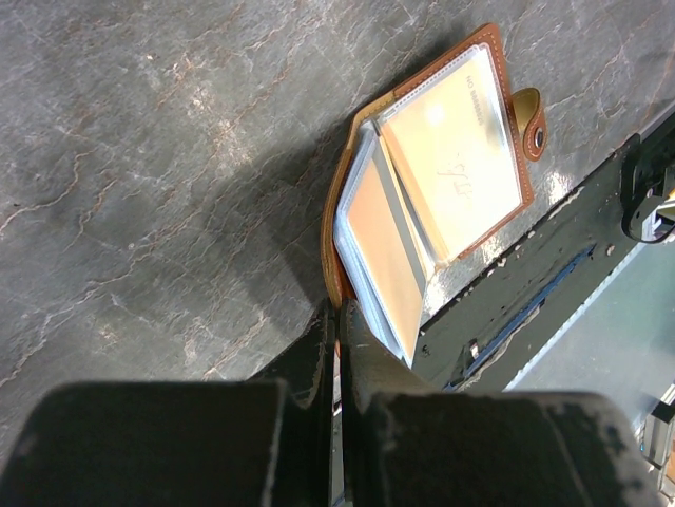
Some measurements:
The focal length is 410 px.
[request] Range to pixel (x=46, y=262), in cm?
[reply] Its depth is about 12.8 centimetres.
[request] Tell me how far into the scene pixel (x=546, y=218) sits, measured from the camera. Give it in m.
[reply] Looks like 0.288 metres.
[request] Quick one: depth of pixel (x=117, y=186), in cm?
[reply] The depth is 13.3 centimetres.
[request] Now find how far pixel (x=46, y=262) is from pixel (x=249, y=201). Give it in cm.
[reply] approx 6.9 centimetres
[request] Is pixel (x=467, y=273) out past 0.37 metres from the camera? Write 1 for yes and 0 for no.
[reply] 0
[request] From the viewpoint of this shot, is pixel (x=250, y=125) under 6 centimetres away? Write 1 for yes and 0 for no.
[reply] 0
